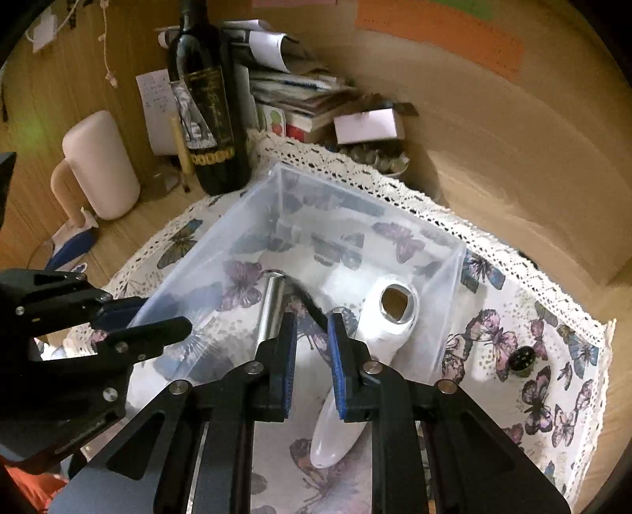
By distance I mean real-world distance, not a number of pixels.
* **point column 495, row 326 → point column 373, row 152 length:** 9.2 in
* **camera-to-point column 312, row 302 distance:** 8.0 in
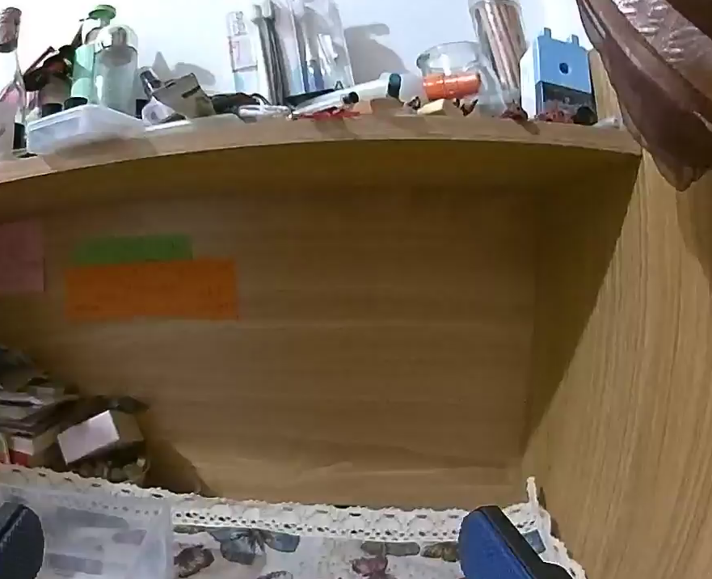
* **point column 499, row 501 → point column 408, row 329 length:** 8.9 in
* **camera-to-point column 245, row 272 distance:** 20.1 in
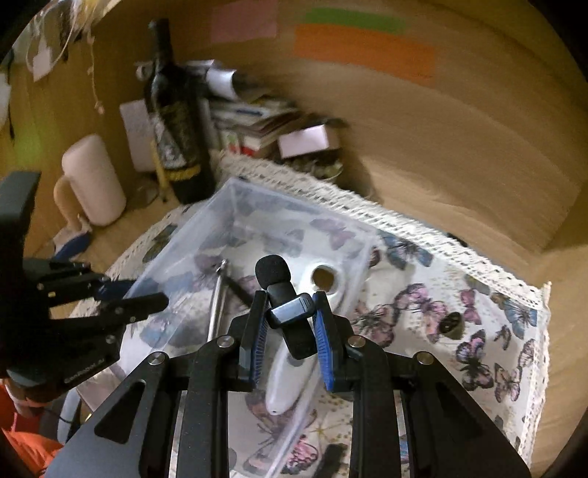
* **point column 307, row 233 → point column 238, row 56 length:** 13.7 in
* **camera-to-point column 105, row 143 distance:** 10.6 in
